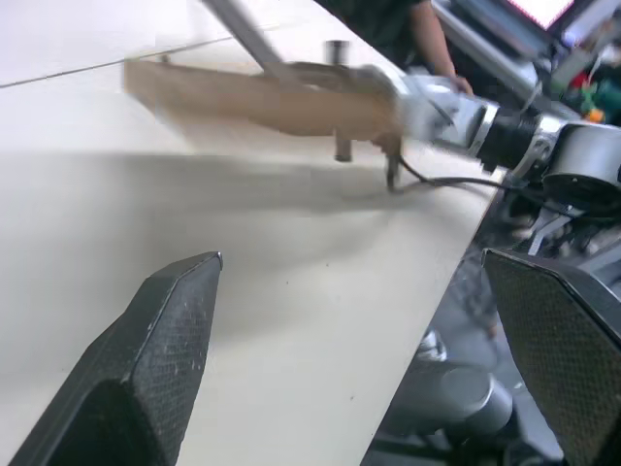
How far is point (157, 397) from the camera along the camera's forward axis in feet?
0.200

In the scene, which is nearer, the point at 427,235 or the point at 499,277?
the point at 499,277

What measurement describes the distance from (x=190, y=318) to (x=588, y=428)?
7.4cm

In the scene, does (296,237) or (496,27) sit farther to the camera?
(496,27)

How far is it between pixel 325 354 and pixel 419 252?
145mm

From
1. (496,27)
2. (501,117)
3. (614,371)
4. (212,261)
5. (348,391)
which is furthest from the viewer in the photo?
(496,27)

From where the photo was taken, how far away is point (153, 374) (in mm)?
61

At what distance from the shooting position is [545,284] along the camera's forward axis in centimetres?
7.6

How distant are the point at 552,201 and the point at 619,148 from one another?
78mm

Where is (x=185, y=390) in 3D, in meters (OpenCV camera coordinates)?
(-0.023, 0.030, 0.072)

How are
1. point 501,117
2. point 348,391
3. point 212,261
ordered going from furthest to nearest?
point 501,117 → point 348,391 → point 212,261

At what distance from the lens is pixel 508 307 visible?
0.292ft

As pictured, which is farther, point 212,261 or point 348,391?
point 348,391

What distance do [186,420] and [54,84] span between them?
1.131 ft

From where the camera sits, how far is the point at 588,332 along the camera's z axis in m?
0.064

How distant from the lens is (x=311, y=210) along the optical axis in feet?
1.112

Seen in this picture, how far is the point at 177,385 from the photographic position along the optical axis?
6.8cm

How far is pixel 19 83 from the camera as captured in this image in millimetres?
302

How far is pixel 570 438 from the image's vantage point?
6.8cm

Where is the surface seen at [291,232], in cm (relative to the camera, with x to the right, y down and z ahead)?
(-1.6, -0.2, 31.6)

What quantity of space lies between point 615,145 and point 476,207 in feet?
0.433

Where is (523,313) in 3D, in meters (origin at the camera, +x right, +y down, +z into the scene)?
(0.047, 0.017, 0.083)

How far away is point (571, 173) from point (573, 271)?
12.88 inches
